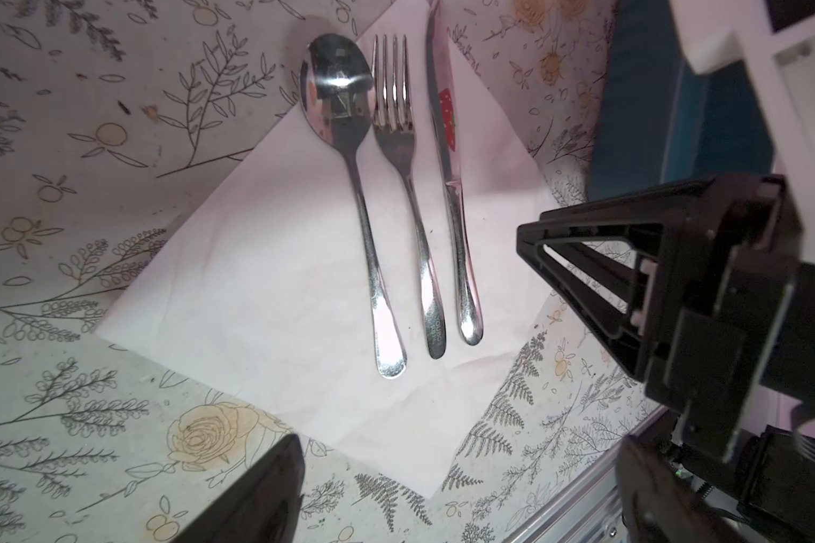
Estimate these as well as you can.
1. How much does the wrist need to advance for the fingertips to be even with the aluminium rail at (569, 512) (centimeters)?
12.4 cm in the pointing direction.
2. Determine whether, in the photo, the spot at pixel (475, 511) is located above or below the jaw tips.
In the photo, the spot at pixel (475, 511) is below the jaw tips.
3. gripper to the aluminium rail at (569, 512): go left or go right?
Should be right.
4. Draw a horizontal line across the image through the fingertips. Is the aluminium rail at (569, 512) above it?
No.
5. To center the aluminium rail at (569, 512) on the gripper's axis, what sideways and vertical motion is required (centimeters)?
The gripper should go 9.9 cm right and 25.1 cm down.
